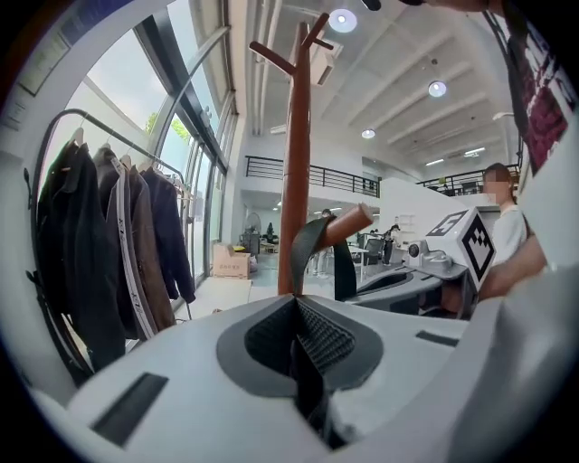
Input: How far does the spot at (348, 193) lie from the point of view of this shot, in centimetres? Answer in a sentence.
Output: The estimated depth of the spot at (348, 193) from the camera is 528.2 centimetres.
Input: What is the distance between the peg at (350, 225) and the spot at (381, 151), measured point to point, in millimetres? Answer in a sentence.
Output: The real-world distance between the peg at (350, 225) and the spot at (381, 151) is approximately 7773 millimetres.
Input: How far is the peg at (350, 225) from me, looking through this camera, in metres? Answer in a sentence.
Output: The peg at (350, 225) appears at a camera distance of 0.097 metres.
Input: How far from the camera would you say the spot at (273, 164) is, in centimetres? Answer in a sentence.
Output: From the lens, the spot at (273, 164) is about 463.5 centimetres away.
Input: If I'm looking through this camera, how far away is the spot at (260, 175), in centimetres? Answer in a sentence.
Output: The estimated depth of the spot at (260, 175) from the camera is 458.7 centimetres.
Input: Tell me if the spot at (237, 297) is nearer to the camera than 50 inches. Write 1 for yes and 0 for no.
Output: 0
